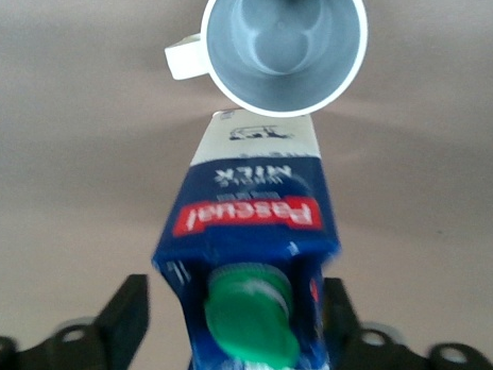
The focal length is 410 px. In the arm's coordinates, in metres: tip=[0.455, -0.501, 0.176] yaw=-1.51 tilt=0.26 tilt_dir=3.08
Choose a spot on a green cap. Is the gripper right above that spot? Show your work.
Green cap: at (249, 305)
Going straight down, the gripper lands at: (234, 309)
Error right in the image: about 0.007 m
Error up in the image: about 0.021 m
Image right, in the arm's axes = (cos(yaw), sin(yaw)) = (cos(-1.51), sin(-1.51)) = (0.061, -0.998)
Image up, in the arm's axes = (-sin(yaw), cos(yaw)) = (0.998, 0.061)
Move = error right * image right + error up * image up = 0.007 * (0.061, -0.998) + 0.021 * (0.998, 0.061) = (0.021, -0.006) m
New position = tip + move = (0.455, -0.501) + (0.021, -0.006) = (0.476, -0.507) m
Distance to move = sqrt(0.021^2 + (-0.006)^2) = 0.022 m
Lined up (within 0.02 m)? 0.022 >= 0.02, so no
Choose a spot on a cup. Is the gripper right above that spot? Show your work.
Cup: at (282, 41)
Going straight down, the gripper lands at: (234, 309)
Error right in the image: about 0.022 m
Error up in the image: about 0.089 m
Image right, in the arm's axes = (cos(yaw), sin(yaw)) = (cos(-1.51), sin(-1.51)) = (0.061, -0.998)
Image up, in the arm's axes = (-sin(yaw), cos(yaw)) = (0.998, 0.061)
Move = error right * image right + error up * image up = 0.022 * (0.061, -0.998) + 0.089 * (0.998, 0.061) = (0.090, -0.017) m
New position = tip + move = (0.455, -0.501) + (0.090, -0.017) = (0.545, -0.518) m
Distance to move = sqrt(0.090^2 + (-0.017)^2) = 0.092 m
Lined up (within 0.02 m)? 0.092 >= 0.02, so no
